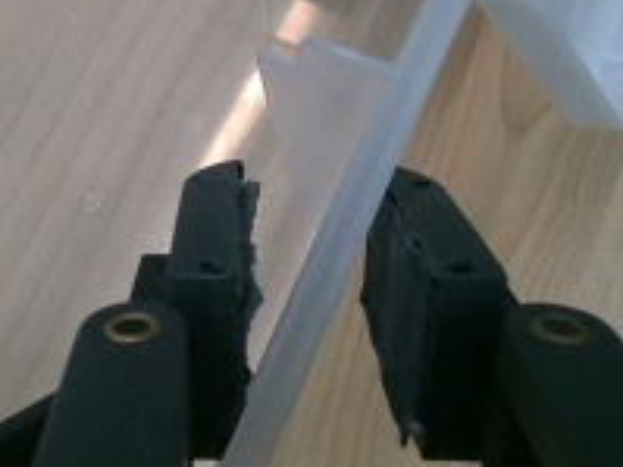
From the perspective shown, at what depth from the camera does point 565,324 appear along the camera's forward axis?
0.245ft

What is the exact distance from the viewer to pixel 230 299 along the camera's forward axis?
7.5 cm

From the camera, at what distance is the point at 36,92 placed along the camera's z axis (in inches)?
7.40

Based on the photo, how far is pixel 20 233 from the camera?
0.179 metres

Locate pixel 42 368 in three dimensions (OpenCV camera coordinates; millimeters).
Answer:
(-69, 35, 171)

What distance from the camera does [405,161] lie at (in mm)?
183

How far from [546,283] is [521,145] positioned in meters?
0.036

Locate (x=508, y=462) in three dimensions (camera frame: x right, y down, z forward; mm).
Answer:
(19, 23, 72)

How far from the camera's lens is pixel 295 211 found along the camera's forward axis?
0.589ft

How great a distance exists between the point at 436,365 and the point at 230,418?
2.3 centimetres

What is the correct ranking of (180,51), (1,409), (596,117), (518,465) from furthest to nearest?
(180,51), (1,409), (596,117), (518,465)

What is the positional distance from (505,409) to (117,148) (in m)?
0.140

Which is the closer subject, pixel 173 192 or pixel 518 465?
pixel 518 465

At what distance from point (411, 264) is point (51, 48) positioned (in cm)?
15.2

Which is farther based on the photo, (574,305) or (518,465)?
(574,305)

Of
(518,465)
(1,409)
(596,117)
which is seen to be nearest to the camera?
(518,465)

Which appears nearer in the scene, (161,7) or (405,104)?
(405,104)

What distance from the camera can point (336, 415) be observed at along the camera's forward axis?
0.169 metres

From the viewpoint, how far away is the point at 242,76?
189 mm

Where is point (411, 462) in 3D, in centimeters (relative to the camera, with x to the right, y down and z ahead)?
(2.3, 5.3, 16.7)

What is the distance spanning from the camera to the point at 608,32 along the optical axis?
10.9 cm

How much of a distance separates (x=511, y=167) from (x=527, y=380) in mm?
125

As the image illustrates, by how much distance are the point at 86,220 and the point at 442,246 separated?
12.5 centimetres
